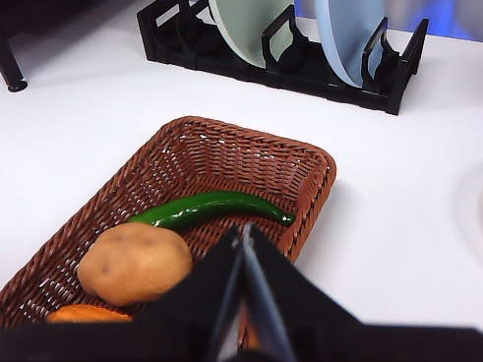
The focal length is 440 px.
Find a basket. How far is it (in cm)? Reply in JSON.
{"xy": [195, 154], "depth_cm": 50.2}
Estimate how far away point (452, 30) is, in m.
0.742
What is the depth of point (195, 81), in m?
0.687
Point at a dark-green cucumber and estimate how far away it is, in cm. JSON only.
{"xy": [187, 211], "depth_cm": 42.0}
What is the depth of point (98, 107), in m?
0.646
